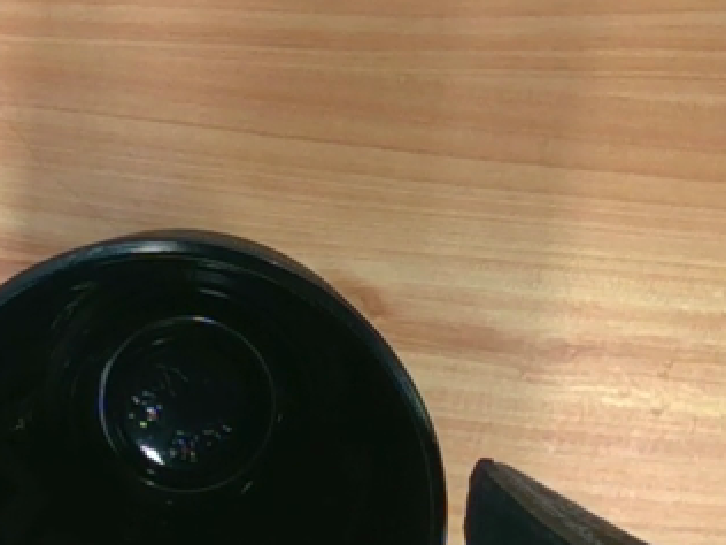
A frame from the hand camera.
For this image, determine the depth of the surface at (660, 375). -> 29.4 cm.
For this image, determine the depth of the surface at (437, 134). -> 28.3 cm.
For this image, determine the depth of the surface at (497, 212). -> 28.6 cm.
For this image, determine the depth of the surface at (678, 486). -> 29.6 cm.
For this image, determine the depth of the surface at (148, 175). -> 27.5 cm.
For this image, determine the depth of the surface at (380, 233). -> 28.3 cm.
